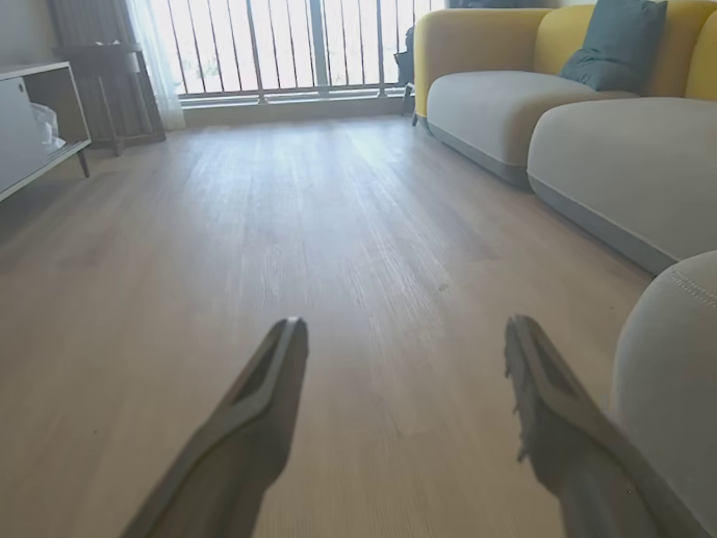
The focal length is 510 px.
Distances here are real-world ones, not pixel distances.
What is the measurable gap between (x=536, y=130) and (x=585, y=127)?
0.908 feet

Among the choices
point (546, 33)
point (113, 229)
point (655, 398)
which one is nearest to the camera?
point (655, 398)

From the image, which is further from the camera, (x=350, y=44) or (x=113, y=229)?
(x=350, y=44)

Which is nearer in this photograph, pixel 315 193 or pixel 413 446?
pixel 413 446

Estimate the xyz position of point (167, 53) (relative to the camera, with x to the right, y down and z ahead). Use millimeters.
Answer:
(-1145, -1300, 3218)

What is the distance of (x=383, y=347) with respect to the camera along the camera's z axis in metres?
1.060

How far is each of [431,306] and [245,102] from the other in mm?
2709

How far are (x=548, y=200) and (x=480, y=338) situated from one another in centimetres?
77.1

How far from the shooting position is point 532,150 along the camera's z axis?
5.510 ft

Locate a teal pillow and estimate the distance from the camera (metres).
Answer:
[616, 42], 1.784 metres

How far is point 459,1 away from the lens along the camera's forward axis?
324.8 cm

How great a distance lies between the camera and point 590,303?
1.143 metres

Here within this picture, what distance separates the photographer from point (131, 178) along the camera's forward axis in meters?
2.408

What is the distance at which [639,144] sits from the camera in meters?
1.169

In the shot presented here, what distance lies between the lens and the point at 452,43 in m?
2.631

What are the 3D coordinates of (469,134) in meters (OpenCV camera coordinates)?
(0.481, -0.582, 2.174)

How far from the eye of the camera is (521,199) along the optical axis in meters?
1.811

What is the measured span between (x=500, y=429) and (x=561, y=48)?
2.136 m
